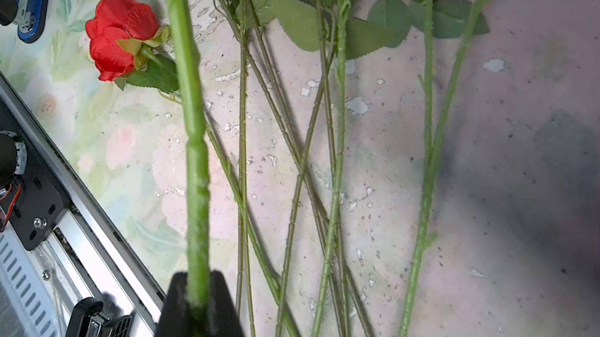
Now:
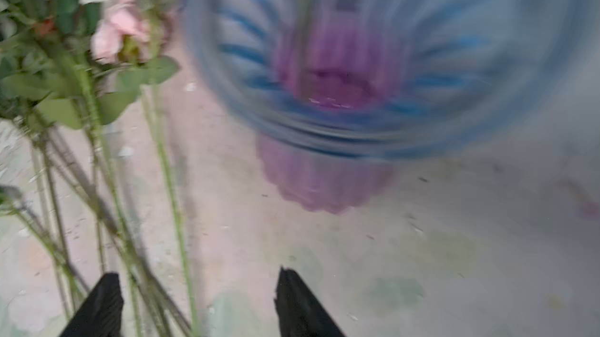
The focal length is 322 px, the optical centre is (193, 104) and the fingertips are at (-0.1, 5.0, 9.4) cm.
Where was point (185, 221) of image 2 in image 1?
[423, 234]
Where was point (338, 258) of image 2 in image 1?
out of view
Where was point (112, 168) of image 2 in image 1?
[335, 118]
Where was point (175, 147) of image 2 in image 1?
[440, 136]
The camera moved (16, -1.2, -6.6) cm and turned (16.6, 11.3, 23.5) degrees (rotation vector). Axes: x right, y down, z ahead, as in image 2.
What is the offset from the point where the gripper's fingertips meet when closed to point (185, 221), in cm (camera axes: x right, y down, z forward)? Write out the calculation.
Match in image 1: (423, 234)
Lens distortion: small
Corrected for the turn = (423, 234) rotated by (-16.6, -11.3, -23.5) degrees = (408, 234)
Shift in x = 408 - 185 = 223 px
Pixels from centre = 408 - 193 = 215 px
Depth = (focal length × move right - pixels from centre × move ahead) / shift = (322 × 16 - 215 × (-6.6)) / 223 = (5152 - (-1419)) / 223 = 6571 / 223 = 29.5 cm
Right of the camera ≈ -0.8 cm
Down from the camera ≈ 10.0 cm
Offset = (right, down, depth) - fingertips = (-0.8, 10.0, 29.5) - (-0.1, 5.0, 9.4) = (-0.7, 5.0, 20.1) cm
Between the fingers? no
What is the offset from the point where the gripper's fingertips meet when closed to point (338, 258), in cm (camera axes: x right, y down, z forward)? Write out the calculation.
Match in image 1: out of view, so can't triangulate
Depth by eye ≈ 25.8 cm
Right of the camera ≈ 11.5 cm
Down from the camera ≈ 11.5 cm
Offset = (right, down, depth) - fingertips = (11.5, 11.5, 25.8) - (-0.1, 5.0, 9.4) = (11.6, 6.5, 16.4) cm
Between the fingers? no
